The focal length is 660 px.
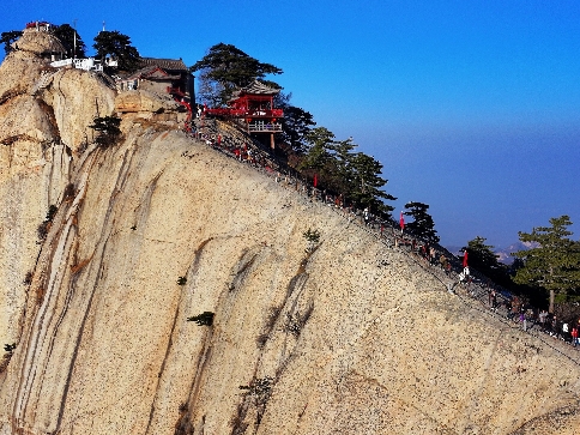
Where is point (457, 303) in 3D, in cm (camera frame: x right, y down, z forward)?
(760, 392, 2975)

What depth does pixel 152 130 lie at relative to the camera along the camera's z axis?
52.7 metres

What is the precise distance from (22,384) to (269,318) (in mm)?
26807

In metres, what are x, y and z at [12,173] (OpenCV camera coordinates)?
(-25.00, -4.01, 60.27)

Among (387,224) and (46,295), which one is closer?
(387,224)

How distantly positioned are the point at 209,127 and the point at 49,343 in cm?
2090

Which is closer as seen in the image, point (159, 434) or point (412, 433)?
point (412, 433)

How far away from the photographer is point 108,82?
6099 cm

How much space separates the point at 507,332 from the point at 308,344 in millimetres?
10524

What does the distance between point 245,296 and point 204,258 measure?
16.5ft

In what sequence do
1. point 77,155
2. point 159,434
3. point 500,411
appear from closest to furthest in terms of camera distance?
1. point 500,411
2. point 159,434
3. point 77,155

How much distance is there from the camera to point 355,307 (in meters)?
33.0

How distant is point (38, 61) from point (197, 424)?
45068 mm

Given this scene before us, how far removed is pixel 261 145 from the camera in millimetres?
61188

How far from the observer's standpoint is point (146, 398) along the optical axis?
135ft

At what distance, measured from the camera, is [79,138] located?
59.0 metres

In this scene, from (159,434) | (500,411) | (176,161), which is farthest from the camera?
(176,161)

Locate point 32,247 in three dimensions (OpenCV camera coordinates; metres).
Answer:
(-22.49, 2.62, 58.53)

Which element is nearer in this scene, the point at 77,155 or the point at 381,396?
the point at 381,396

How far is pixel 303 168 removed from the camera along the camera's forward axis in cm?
5670

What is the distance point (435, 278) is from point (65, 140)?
40258mm

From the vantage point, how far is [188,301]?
1623 inches

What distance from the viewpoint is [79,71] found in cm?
6070
